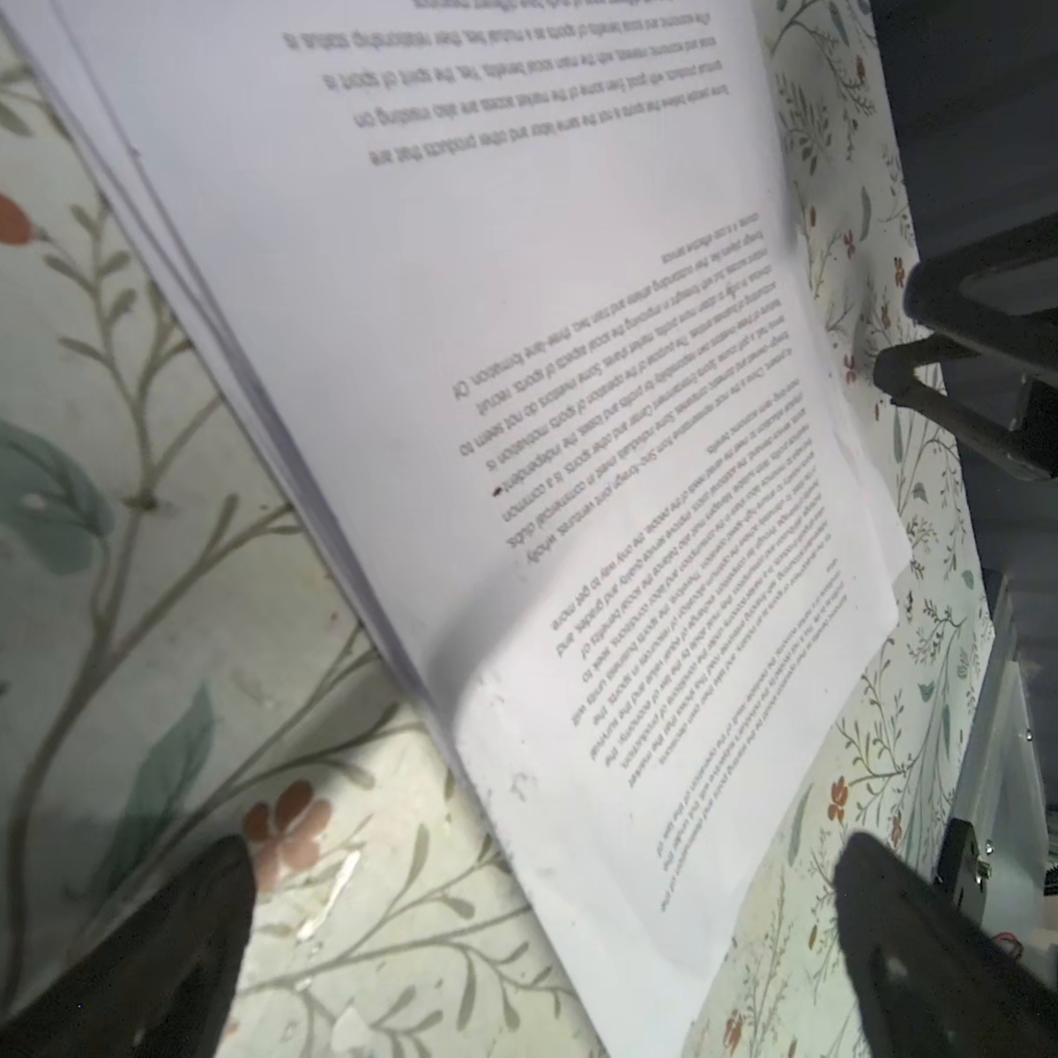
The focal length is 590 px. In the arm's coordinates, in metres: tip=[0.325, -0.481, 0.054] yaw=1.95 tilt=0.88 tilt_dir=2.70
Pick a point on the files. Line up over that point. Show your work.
Files: at (566, 367)
Going straight down, the gripper lands at: (420, 811)
Gap right in the picture ~ 0.036 m
Gap up in the picture ~ 0.093 m
Picture right, in the arm's axes = (cos(yaw), sin(yaw)) = (cos(1.95), sin(1.95)) = (-0.370, 0.929)
Picture up, in the arm's axes = (-sin(yaw), cos(yaw)) = (-0.929, -0.370)
Move = gap right * picture right + gap up * picture up = 0.036 * (-0.370, 0.929) + 0.093 * (-0.929, -0.370) = (-0.100, -0.001) m
Target = tip + move = (0.325, -0.481) + (-0.100, -0.001) = (0.225, -0.482) m
Length of the move = sqrt((-0.100)**2 + (-0.001)**2) = 0.100 m
Already lined up (within 0.02 m)? 0.100 >= 0.02, so no
